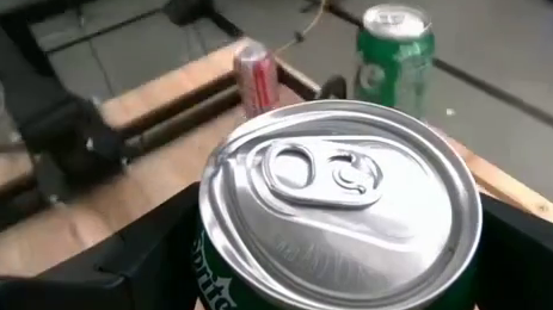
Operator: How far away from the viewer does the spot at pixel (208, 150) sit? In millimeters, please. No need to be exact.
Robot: 647
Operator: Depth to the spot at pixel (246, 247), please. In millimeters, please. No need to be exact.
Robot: 72
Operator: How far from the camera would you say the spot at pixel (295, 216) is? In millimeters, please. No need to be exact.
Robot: 74
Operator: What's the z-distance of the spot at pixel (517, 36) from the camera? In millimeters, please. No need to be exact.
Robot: 2161
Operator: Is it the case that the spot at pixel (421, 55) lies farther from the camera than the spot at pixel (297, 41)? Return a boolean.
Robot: False
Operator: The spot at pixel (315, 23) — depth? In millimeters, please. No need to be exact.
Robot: 2536
